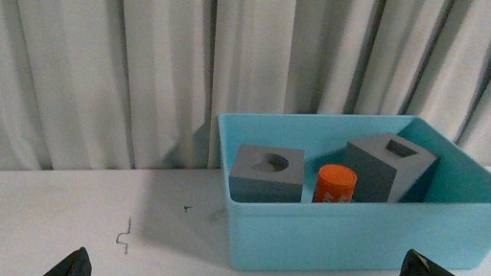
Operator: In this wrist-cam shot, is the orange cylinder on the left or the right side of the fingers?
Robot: Right.
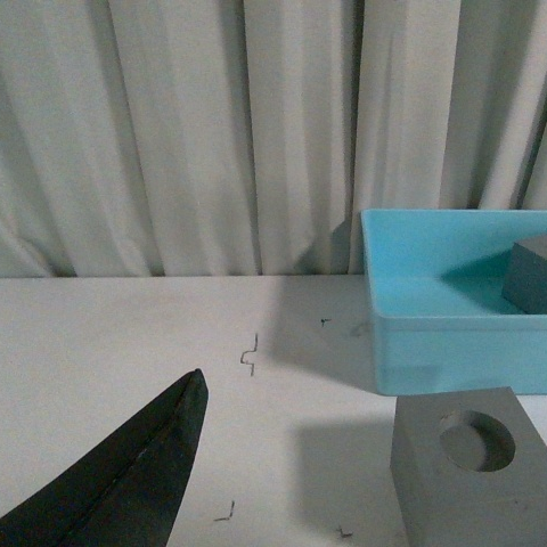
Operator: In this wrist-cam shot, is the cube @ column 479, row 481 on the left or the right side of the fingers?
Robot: Right.
